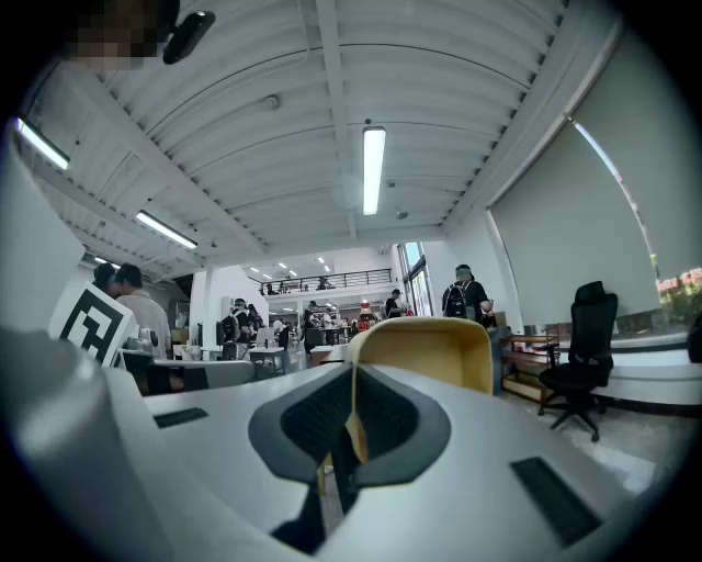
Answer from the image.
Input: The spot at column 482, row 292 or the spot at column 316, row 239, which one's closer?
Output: The spot at column 482, row 292
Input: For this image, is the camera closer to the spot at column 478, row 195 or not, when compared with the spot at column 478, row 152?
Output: No
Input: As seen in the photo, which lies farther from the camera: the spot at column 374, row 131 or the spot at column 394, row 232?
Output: The spot at column 394, row 232
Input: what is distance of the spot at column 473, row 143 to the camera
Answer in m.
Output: 1.35 metres
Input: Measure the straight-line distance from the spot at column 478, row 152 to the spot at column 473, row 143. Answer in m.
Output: 0.18 metres
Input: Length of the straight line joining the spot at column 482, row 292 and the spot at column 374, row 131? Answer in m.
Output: 1.76 metres
